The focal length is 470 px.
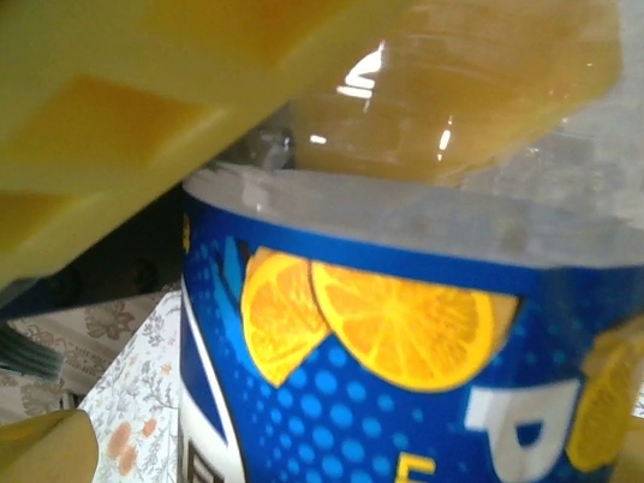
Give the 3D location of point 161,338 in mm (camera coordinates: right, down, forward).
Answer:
(-200, 121, 578)

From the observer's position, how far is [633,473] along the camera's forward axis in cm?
7.0

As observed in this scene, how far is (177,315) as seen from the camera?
1.925 feet

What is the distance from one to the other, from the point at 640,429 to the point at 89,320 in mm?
703

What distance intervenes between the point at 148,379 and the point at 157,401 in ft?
0.166

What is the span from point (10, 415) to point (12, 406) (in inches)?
0.52

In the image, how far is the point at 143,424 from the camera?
0.498m

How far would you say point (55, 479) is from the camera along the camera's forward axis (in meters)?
0.080

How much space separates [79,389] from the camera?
2.231 feet

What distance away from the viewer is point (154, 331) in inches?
23.73

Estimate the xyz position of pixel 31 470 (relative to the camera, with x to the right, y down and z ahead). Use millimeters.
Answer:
(-47, 37, 73)

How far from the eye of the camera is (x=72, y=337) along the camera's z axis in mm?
657

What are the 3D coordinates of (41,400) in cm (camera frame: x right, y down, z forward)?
(-40.4, 22.9, 65.6)

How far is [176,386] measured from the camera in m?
0.498

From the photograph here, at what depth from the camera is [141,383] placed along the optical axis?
54.8cm

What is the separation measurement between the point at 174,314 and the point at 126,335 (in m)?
0.157
